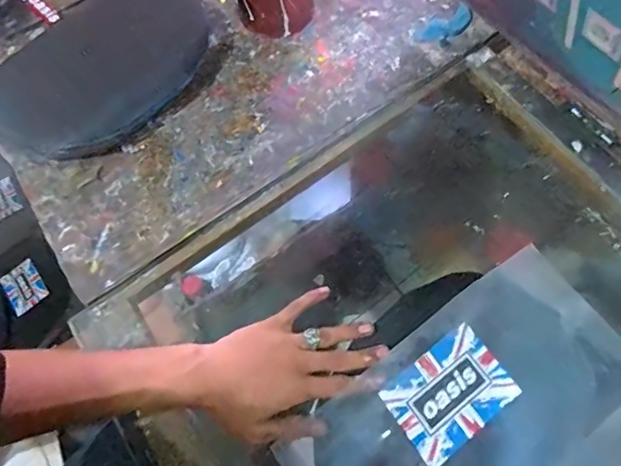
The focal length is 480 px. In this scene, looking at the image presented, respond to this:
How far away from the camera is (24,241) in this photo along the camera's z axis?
134.2 cm

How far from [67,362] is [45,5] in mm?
545

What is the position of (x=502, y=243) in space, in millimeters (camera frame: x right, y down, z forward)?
(211, 10, 524)

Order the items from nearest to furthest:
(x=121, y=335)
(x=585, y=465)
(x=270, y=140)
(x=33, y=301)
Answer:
(x=585, y=465) → (x=121, y=335) → (x=270, y=140) → (x=33, y=301)

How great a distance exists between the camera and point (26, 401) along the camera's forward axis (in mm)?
405

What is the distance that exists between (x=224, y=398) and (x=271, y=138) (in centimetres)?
29.7

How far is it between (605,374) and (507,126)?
29.2 centimetres

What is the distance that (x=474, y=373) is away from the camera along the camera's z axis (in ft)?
1.605

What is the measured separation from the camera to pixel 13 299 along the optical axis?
127.1 centimetres

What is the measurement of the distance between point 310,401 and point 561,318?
0.875 feet

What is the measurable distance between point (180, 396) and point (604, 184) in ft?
1.657

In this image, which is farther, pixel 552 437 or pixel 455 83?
pixel 455 83

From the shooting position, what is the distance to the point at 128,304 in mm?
558

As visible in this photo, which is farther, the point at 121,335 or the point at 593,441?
the point at 121,335

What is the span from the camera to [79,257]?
1.838ft

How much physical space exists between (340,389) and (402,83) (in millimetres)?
375

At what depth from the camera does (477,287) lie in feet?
1.652

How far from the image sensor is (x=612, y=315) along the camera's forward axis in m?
0.505

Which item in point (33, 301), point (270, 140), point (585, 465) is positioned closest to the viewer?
point (585, 465)

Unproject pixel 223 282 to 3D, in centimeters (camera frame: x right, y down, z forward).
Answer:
(-16.2, 8.9, 93.7)

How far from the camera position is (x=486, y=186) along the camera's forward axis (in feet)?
1.830

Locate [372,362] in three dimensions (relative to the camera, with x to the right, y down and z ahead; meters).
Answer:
(0.061, 0.122, 0.482)

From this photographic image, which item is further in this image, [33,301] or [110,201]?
[33,301]
